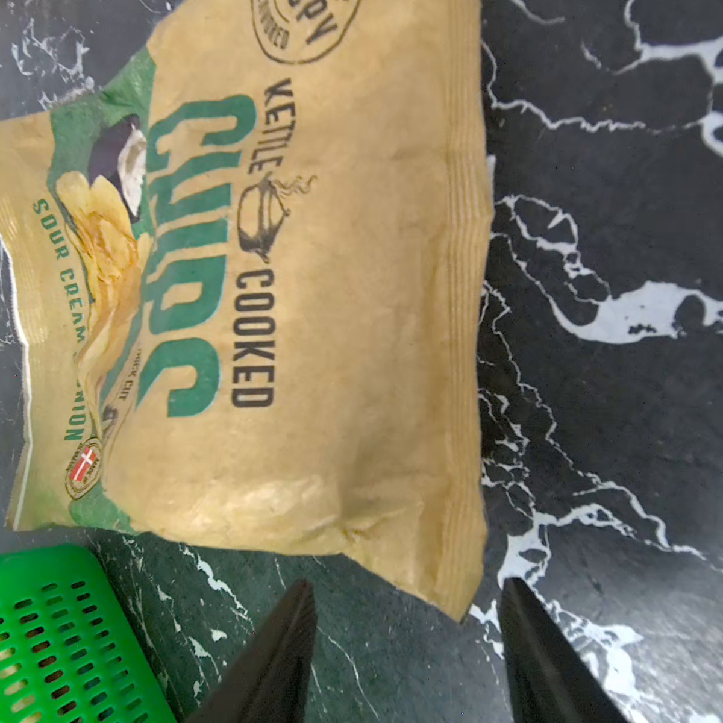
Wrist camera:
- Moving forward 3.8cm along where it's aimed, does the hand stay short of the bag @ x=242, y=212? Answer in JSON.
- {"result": true}
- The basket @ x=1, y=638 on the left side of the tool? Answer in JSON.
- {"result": true}
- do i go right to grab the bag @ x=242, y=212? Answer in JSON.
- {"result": false}
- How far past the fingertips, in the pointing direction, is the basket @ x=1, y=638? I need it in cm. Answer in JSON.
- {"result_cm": 4.8}
